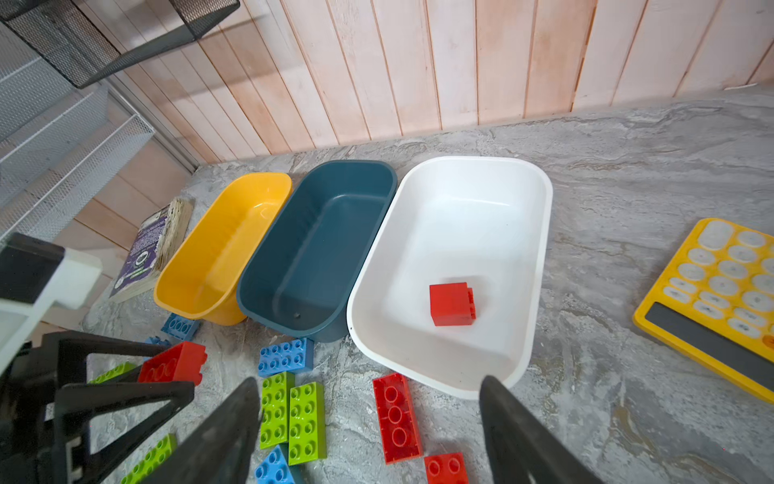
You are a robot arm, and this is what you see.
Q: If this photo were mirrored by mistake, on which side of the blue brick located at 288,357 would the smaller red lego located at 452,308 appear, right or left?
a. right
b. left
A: b.
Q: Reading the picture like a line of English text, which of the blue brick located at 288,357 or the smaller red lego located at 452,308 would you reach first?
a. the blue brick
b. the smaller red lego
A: a.
